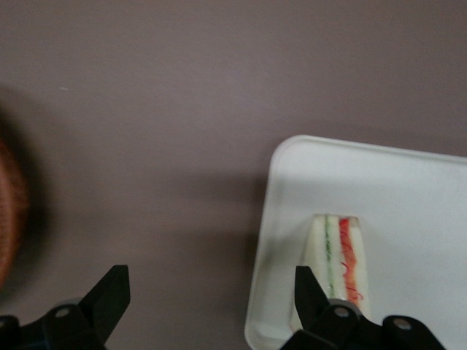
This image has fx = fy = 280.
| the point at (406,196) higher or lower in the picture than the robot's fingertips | Higher. |
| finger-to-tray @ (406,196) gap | 252 millimeters. |
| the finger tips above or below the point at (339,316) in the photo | Above. |
